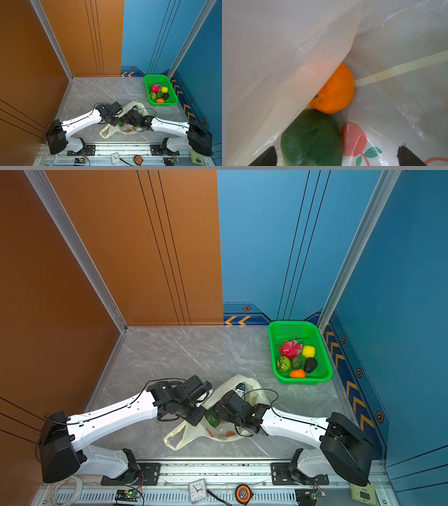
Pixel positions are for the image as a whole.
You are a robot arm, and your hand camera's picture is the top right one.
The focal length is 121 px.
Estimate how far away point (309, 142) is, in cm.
13.9
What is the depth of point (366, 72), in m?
0.145
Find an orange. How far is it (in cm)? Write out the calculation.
Position in the image: (334, 89)
Endpoints: (322, 112), (352, 74)
Apparent size = sqrt((352 - 322)^2 + (112 - 74)^2) = 48 px
Actual size ≈ 5.4 cm
Depth = focal length * actual size / apparent size = 121 * 5.4 / 48 = 13.6 cm
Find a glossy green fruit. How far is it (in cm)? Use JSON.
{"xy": [312, 147], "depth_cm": 13.7}
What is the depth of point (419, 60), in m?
0.119
